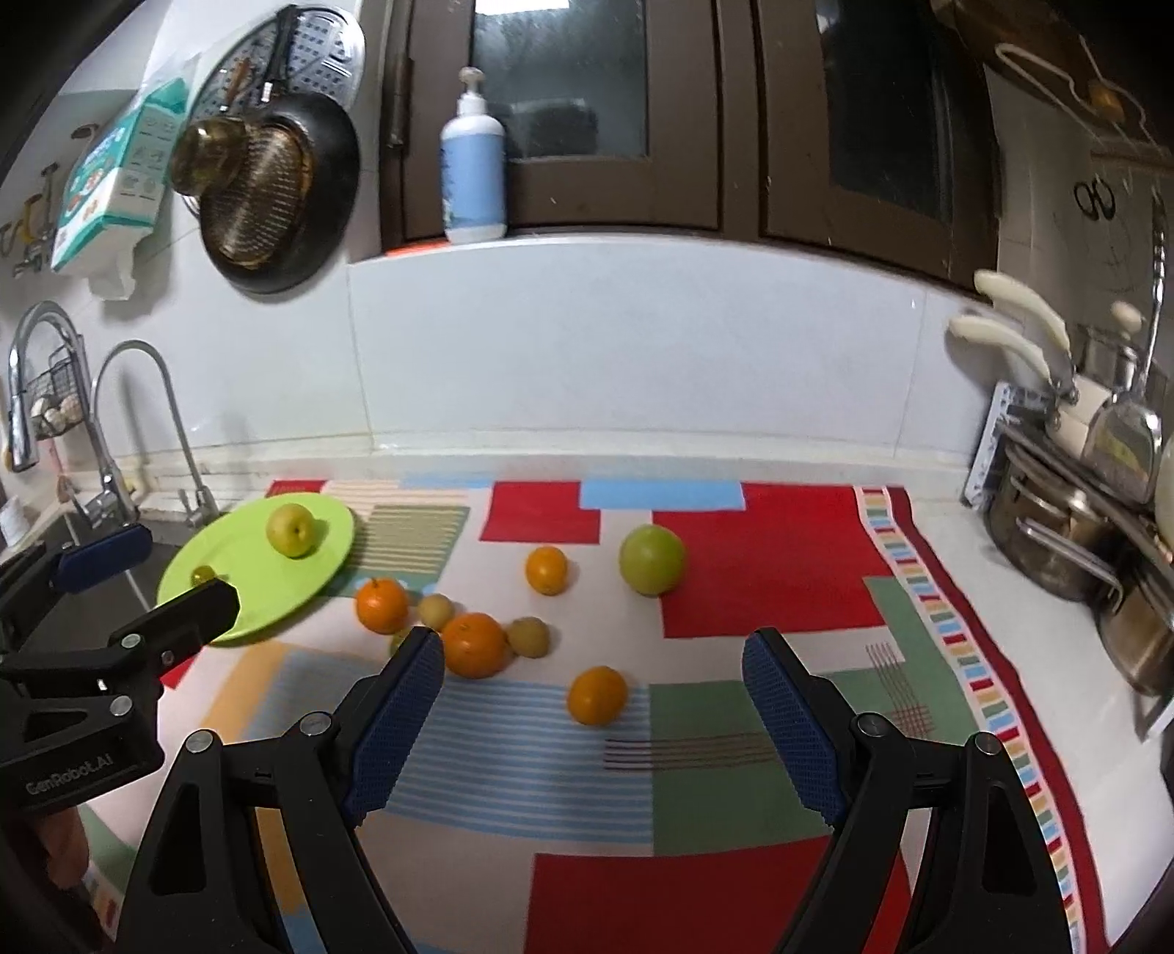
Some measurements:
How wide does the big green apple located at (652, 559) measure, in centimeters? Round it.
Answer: Just about 5 cm.
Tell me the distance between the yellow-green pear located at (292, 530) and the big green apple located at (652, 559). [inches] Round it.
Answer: roughly 12 in
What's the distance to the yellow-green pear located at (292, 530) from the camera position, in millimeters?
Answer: 331 mm or so.
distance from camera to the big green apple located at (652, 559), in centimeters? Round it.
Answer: 31 cm.
